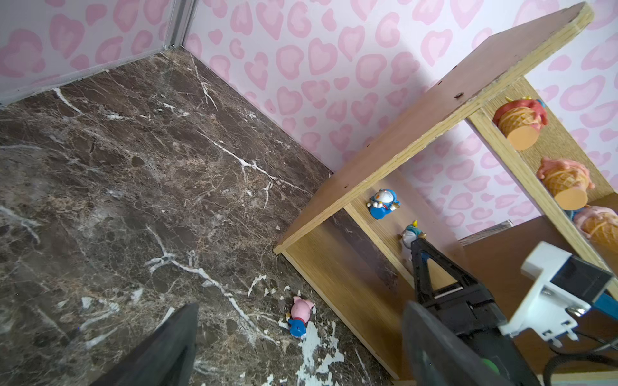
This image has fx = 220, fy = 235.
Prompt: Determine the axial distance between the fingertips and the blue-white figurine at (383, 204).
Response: 192 millimetres

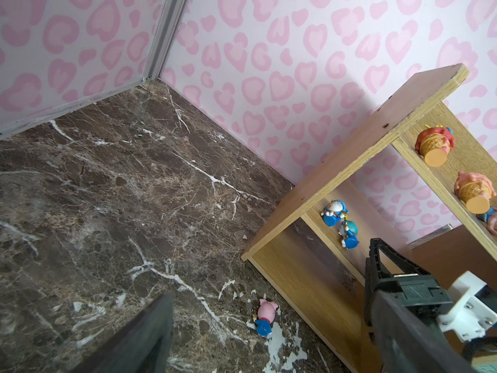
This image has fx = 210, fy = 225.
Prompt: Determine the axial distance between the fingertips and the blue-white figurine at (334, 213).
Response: 215 millimetres

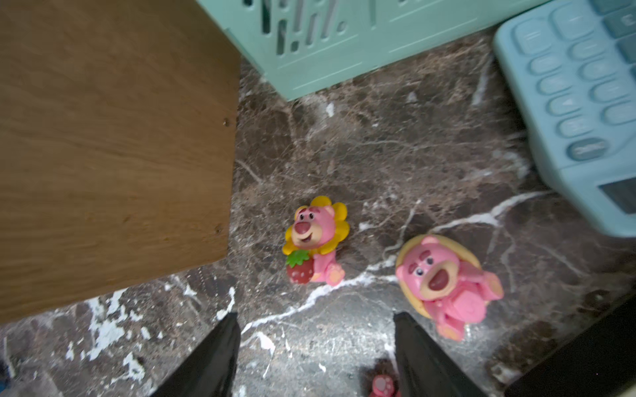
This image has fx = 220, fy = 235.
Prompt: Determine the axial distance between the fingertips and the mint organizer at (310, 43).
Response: 114 millimetres

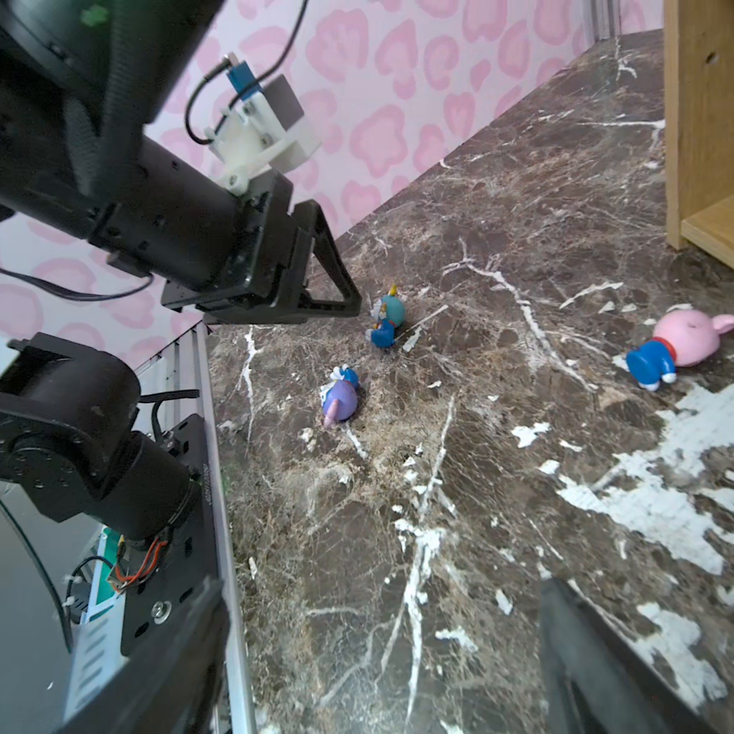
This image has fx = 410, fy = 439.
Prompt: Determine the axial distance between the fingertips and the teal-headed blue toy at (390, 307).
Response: 277 millimetres

